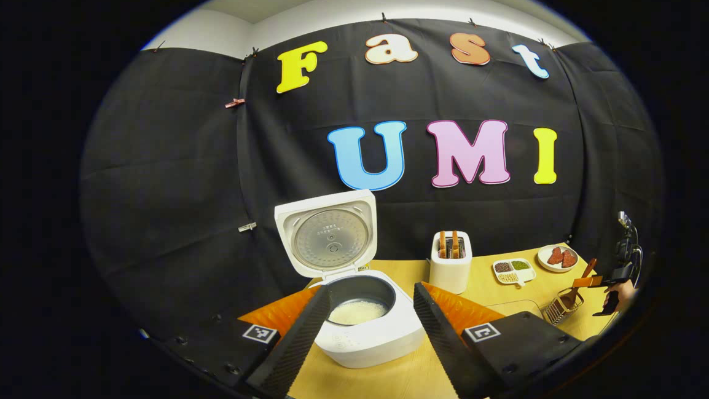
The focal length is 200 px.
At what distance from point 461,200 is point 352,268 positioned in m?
0.54

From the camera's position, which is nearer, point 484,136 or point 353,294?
point 353,294

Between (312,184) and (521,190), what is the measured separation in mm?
924

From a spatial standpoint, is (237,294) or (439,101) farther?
(237,294)

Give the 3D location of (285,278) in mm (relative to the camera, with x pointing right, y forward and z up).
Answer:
(-418, 1036, -534)

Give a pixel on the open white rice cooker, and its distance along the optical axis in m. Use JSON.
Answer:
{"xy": [366, 329], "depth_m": 0.302}

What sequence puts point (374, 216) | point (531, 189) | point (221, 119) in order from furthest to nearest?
point (221, 119)
point (531, 189)
point (374, 216)

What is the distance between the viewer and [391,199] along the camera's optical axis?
80.8 centimetres

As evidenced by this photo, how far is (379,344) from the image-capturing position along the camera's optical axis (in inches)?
10.10

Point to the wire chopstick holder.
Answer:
(560, 304)

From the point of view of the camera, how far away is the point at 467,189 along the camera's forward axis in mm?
708

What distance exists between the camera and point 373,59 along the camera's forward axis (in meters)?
0.66

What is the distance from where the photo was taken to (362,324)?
1.038ft

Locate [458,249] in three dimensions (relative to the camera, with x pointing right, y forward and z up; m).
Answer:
(0.304, 0.504, -0.171)

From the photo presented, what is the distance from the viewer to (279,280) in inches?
40.61

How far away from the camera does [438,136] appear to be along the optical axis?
69.3 centimetres

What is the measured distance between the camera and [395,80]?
67.5 centimetres

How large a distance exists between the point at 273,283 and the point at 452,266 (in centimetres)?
97.8

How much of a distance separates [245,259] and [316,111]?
886 mm
